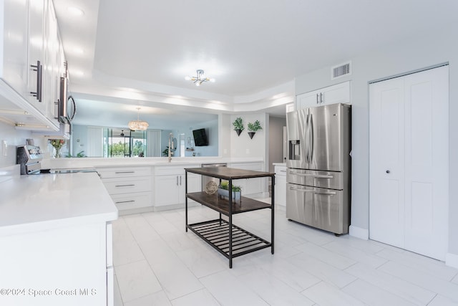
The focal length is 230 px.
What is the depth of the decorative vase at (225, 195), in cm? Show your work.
Edges: (217, 193), (241, 196)
True size ≈ 29.4 cm
Size in the image = sqrt((241 - 217)^2 + (196 - 193)^2) = 24 px
Distance from the camera = focal length * true size / size in the image = 230 * 29.4 / 24 = 281.8 cm
